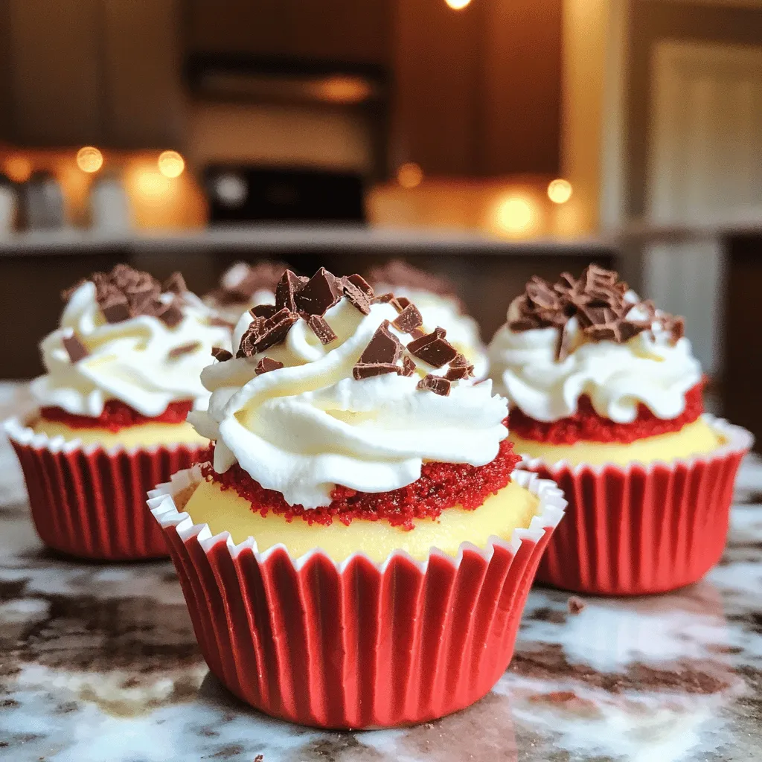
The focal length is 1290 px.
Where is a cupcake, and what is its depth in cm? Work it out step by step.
Position in the image: (354, 513)
Endpoints: (320, 273), (381, 722)
Span in the image = sqrt((381 - 320)**2 + (722 - 273)**2) = 453 px
Actual span ~ 7.6 cm
Depth = focal length * actual span / span in the image = 1290 * 7.6 / 453 = 21.6 cm
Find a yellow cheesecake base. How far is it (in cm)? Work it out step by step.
Position in the image: (361, 530)
Endpoints: (181, 509), (526, 527)
Span in the image = sqrt((526 - 181)**2 + (527 - 509)**2) = 345 px
Actual span ~ 5.8 cm
Depth = focal length * actual span / span in the image = 1290 * 5.8 / 345 = 21.7 cm
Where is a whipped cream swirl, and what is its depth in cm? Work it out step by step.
Position in the image: (341, 415)
Endpoints: (193, 413), (504, 426)
Span in the image = sqrt((504 - 193)**2 + (426 - 413)**2) = 311 px
Actual span ~ 5.2 cm
Depth = focal length * actual span / span in the image = 1290 * 5.2 / 311 = 21.6 cm
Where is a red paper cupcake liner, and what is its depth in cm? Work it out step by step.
Position in the image: (356, 617)
Endpoints: (188, 608), (517, 623)
Span in the image = sqrt((517 - 188)**2 + (623 - 608)**2) = 329 px
Actual span ~ 5.5 cm
Depth = focal length * actual span / span in the image = 1290 * 5.5 / 329 = 21.6 cm
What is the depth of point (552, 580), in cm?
27.3
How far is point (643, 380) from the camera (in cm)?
27.0
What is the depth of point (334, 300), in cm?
22.5
